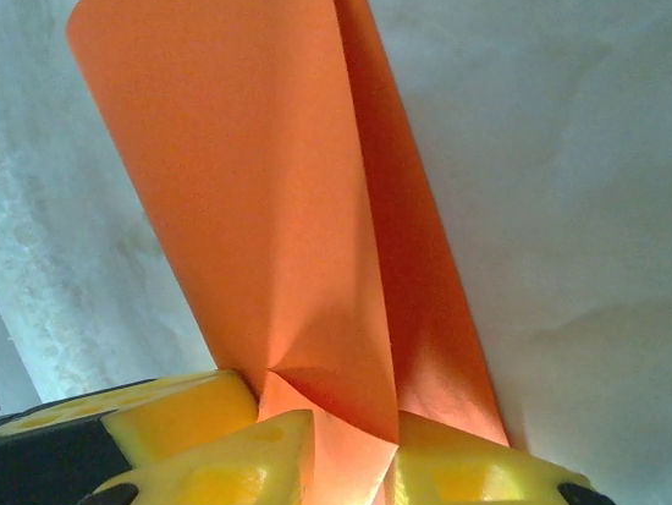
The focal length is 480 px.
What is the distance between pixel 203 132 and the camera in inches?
4.33

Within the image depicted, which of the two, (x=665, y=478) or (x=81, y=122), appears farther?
(x=81, y=122)

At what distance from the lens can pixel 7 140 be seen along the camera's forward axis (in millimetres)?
245

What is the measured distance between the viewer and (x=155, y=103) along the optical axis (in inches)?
4.73

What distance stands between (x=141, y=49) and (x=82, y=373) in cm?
27.6

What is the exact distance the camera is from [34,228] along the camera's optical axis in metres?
0.271

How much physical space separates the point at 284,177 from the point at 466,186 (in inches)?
1.54

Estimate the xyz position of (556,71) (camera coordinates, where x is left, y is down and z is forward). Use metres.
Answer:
(-0.026, -0.021, 0.055)

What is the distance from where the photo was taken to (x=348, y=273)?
0.090 metres

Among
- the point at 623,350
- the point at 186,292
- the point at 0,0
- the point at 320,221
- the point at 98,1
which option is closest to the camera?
the point at 623,350

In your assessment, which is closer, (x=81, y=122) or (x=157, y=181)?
(x=157, y=181)

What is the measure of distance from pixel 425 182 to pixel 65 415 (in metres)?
0.112

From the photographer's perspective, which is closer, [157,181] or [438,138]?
[438,138]

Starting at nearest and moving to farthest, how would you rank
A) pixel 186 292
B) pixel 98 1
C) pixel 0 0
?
pixel 98 1 → pixel 186 292 → pixel 0 0

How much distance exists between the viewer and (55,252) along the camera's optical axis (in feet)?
0.846

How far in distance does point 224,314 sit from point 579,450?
94 mm

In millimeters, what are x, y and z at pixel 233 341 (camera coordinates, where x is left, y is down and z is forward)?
(29, 25, 136)

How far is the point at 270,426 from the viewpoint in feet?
0.270

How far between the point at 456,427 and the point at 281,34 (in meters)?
0.075

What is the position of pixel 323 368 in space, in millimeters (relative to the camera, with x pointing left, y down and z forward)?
(3, 25, 105)

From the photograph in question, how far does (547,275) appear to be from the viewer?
0.065 metres

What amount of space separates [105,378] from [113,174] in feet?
0.542

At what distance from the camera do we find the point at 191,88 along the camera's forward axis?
4.22 inches
